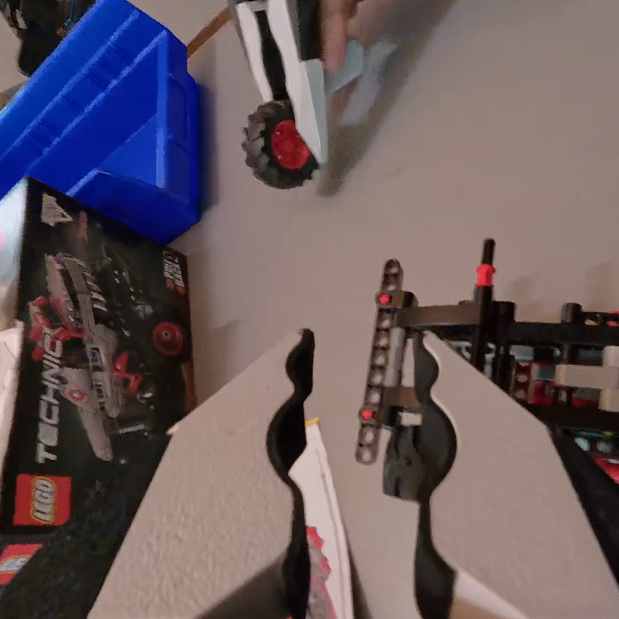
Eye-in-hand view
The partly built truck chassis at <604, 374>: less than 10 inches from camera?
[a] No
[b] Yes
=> b
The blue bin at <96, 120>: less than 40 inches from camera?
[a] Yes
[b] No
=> a
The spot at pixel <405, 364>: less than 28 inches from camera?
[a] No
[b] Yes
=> b
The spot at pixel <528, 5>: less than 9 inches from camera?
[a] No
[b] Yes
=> a
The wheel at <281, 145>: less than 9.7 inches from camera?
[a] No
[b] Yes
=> a
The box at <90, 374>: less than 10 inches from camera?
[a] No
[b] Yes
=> a
